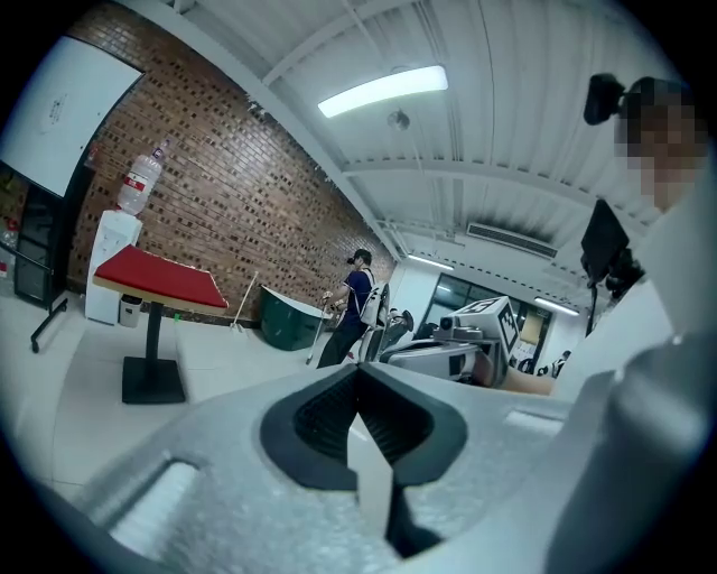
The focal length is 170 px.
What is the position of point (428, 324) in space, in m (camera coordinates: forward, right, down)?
(4.338, 1.917, 1.149)

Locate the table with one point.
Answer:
(158, 281)

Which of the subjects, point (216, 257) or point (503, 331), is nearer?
point (503, 331)

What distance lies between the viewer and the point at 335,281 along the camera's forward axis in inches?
128.21

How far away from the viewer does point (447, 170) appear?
1.62m

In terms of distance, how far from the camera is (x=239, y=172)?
137.8cm

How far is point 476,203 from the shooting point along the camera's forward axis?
6.731ft

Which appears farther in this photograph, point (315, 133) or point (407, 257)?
point (407, 257)

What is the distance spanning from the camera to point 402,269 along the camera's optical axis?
5089mm

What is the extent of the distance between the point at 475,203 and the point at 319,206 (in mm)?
2318

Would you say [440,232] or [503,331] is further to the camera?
[440,232]

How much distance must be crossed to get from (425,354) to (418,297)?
16.144ft

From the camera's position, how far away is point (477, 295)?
13.715 feet

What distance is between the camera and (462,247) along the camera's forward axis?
9.561ft

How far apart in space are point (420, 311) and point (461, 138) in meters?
4.17

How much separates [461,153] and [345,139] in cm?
153.7

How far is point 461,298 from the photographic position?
436.2cm

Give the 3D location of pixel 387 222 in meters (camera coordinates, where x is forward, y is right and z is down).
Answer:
(3.393, 0.607, -1.247)
